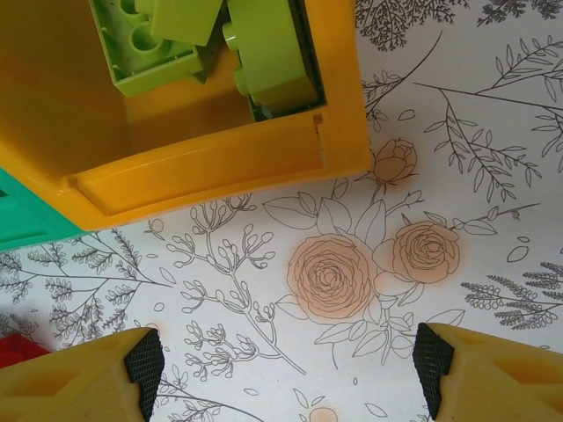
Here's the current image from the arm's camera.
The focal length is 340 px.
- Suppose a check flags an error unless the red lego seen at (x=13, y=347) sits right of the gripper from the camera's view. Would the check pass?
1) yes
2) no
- 2)
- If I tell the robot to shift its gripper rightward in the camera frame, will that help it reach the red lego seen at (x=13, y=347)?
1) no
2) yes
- 1)
